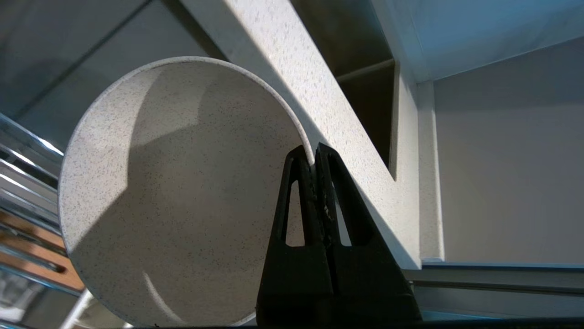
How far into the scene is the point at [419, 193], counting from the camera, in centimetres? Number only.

69.2

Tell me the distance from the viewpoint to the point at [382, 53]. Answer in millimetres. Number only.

846

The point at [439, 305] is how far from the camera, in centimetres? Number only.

60.7

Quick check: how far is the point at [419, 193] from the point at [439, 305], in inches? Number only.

9.4

